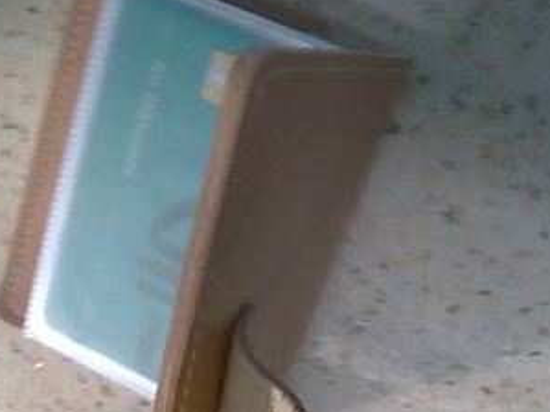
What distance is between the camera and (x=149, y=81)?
162mm

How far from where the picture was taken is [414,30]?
0.517ft

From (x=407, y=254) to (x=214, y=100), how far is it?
5.7 centimetres

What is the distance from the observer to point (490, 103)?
156mm

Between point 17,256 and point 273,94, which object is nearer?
point 273,94

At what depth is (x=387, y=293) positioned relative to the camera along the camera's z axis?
17.1 centimetres

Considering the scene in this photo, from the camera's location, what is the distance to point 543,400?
166mm

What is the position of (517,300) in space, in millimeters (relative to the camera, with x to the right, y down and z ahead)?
(56, 22, 163)

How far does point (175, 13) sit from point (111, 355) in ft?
0.276

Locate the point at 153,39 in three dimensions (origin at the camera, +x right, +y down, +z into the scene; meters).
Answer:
(-0.026, -0.036, 0.161)

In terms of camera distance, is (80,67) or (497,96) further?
(80,67)

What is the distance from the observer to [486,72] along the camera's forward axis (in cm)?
15.5

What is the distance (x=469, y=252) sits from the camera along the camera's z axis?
0.537ft

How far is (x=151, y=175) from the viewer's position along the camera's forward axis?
166 millimetres

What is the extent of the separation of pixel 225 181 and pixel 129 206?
0.082 metres

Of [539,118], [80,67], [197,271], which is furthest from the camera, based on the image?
[80,67]

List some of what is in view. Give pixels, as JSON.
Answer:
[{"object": "card holder", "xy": [262, 265]}]
